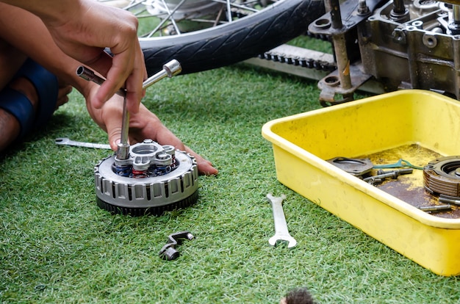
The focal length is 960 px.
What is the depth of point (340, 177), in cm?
105.1
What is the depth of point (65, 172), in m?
1.244
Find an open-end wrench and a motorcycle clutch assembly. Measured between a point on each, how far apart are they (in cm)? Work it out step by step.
Open-end wrench: pixel (80, 143), depth ≈ 132.7 cm
Motorcycle clutch assembly: pixel (147, 181), depth ≈ 110.2 cm
Offset in the image plane ≈ 12.0 cm
Depth offset = 132.7 - 110.2 = 22.5 cm
Straight-line distance = sqrt(offset in the image plane^2 + depth offset^2) = sqrt(12.0^2 + 22.5^2) = 25.5 cm
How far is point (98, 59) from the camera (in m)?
1.015
